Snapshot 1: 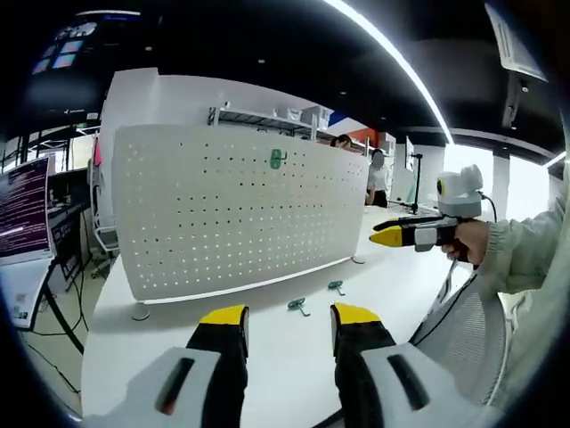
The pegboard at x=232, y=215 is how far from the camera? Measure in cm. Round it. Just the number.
38
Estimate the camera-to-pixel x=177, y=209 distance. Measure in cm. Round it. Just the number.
31
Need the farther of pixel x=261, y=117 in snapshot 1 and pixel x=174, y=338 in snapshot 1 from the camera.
pixel x=261, y=117 in snapshot 1
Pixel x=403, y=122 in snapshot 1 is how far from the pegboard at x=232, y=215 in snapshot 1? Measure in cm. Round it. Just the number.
532
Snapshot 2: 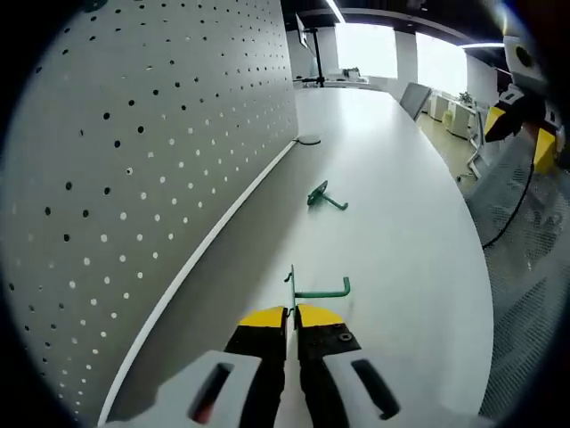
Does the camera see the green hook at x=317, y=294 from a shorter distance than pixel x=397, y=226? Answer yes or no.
Yes
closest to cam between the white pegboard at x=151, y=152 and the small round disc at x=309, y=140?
white pegboard
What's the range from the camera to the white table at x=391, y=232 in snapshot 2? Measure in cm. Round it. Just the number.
19
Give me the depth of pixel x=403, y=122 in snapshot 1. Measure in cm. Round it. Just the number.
383
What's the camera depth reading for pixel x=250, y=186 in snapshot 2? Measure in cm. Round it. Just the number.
28
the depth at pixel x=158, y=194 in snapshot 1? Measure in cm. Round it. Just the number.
29
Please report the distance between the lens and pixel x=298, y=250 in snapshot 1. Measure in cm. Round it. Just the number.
51
